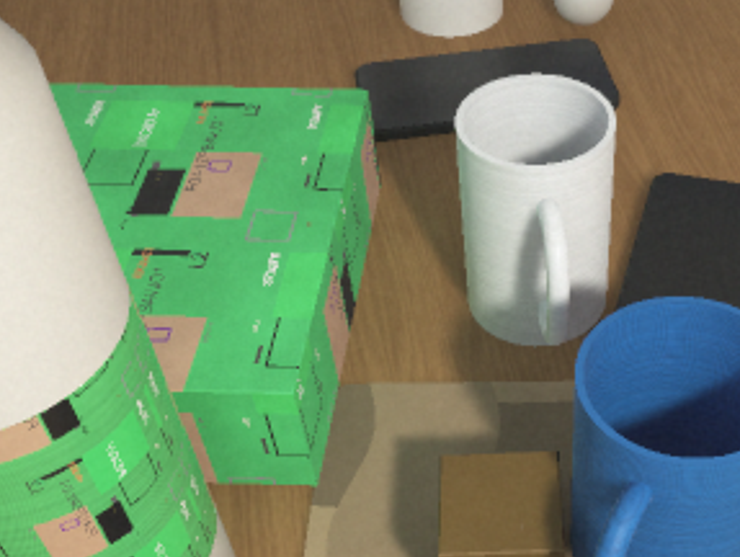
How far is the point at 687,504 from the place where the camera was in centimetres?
35.3

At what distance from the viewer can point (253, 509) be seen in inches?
18.77

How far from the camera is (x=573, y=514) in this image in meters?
0.416

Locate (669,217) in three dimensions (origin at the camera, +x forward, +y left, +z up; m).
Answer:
(0.567, -0.157, 0.033)

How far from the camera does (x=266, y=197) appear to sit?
1.728ft

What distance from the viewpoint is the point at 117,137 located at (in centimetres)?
57.2

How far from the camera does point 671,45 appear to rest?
0.705 meters

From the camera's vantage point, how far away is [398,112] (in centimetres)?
66.5

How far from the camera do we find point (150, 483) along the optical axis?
36.7 cm

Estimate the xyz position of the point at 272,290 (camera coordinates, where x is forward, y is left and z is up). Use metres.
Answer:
(0.480, 0.040, -0.006)

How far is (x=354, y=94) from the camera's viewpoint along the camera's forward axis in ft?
1.906

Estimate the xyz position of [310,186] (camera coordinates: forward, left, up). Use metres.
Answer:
(0.529, 0.026, 0.042)
